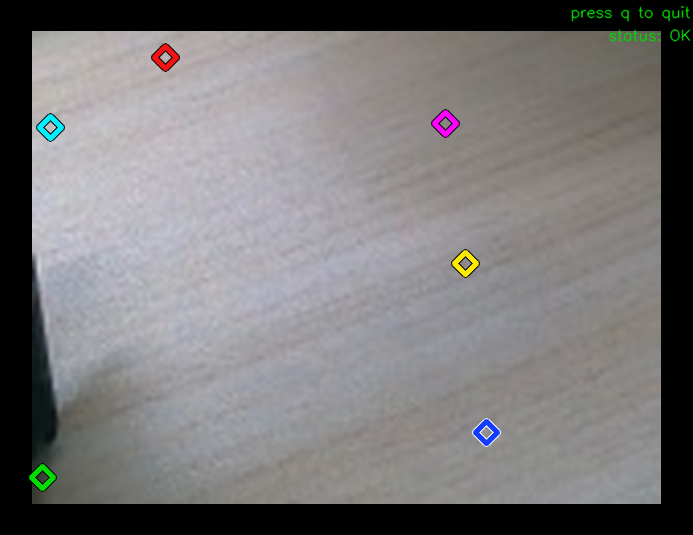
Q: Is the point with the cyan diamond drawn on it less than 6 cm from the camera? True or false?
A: False.
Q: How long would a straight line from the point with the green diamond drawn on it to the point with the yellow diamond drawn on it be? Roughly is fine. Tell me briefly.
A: Just about 5 cm.
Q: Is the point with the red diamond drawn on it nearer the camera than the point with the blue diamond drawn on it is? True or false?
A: False.
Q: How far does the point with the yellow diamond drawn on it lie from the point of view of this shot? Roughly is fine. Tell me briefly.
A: 10 cm.
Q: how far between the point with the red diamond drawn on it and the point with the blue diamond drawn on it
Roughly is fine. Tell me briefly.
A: 6 cm
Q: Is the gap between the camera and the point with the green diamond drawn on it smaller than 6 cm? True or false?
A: False.
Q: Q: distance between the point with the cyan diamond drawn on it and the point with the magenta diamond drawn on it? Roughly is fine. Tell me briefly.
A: I get 5 cm.
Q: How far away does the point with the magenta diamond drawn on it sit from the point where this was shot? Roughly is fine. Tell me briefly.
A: Approximately 11 cm.
